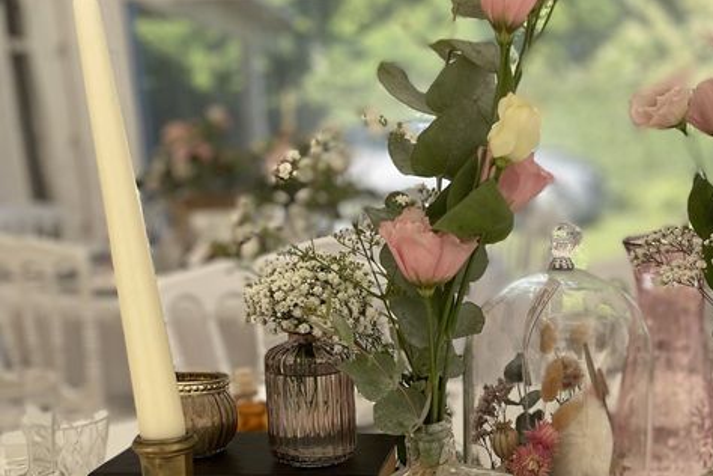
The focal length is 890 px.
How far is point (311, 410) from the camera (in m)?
0.867
